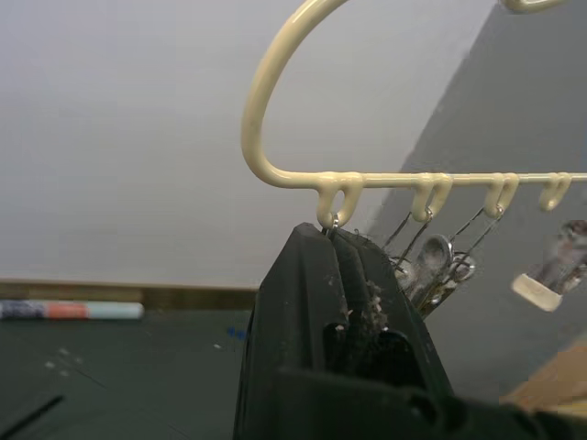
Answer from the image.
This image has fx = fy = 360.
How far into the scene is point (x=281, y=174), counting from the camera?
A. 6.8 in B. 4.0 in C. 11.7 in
B. 4.0 in
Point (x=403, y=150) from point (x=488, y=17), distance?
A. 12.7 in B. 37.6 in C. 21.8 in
A. 12.7 in
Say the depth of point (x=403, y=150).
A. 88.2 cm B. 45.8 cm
A. 88.2 cm
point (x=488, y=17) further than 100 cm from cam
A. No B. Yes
A. No
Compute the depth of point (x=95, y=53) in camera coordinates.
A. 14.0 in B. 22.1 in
B. 22.1 in
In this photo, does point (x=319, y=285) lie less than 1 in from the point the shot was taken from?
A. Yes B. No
B. No
